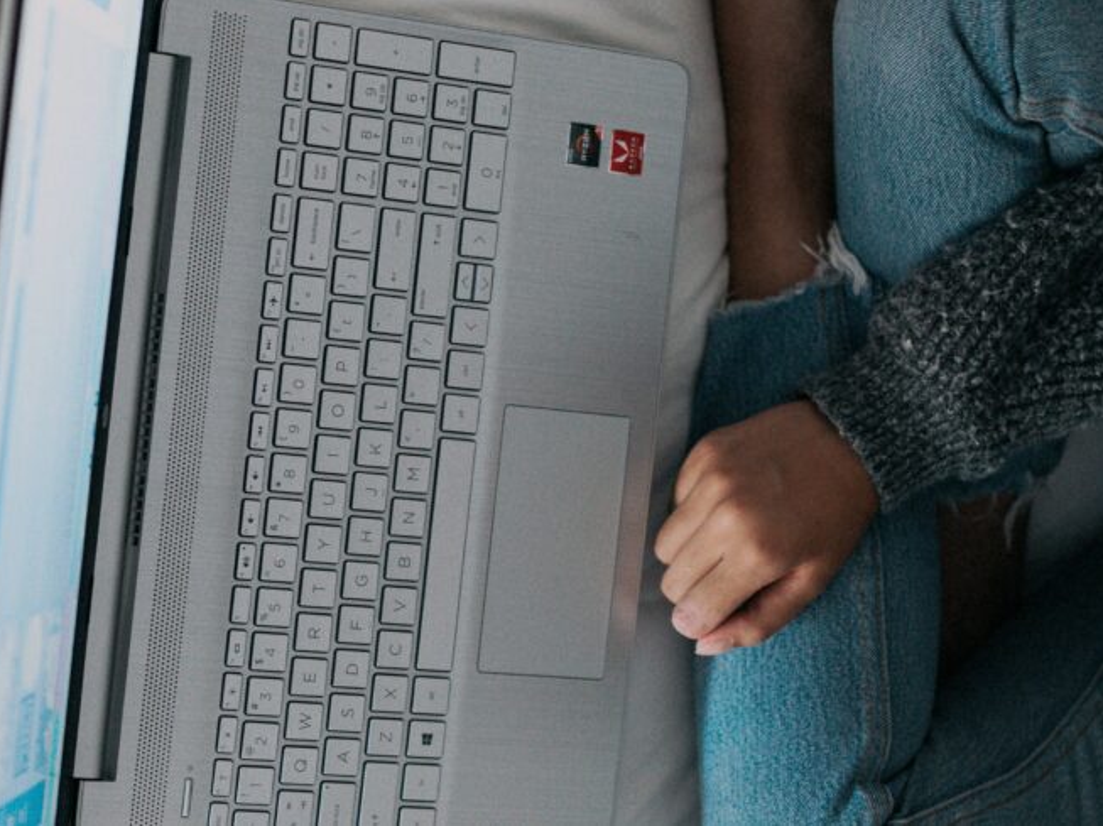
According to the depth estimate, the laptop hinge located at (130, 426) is twenty-six inches from the camera.
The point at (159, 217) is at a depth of twenty-six inches.
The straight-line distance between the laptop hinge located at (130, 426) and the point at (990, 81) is fifteen inches.
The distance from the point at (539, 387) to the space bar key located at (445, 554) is three inches.
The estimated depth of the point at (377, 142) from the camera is twenty-six inches.
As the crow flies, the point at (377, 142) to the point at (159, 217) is four inches.
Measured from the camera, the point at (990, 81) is twenty-six inches away.
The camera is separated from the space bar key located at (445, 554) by twenty-seven inches.
